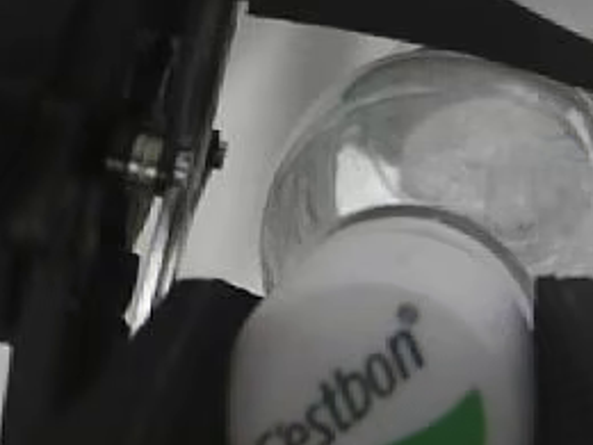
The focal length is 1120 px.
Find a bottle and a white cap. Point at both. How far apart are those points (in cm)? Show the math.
Bottle: at (450, 181), depth ~ 16.4 cm
White cap: at (384, 366), depth ~ 10.6 cm
Gap across the image ~ 1.7 cm
Depth gap = 16.4 - 10.6 = 5.8 cm
Total distance = sqrt(gap across the image**2 + depth gap**2) = sqrt(1.7**2 + 5.8**2) = 6.0 cm
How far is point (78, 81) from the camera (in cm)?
15.6
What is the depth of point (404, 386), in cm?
10.6
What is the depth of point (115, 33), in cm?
16.0
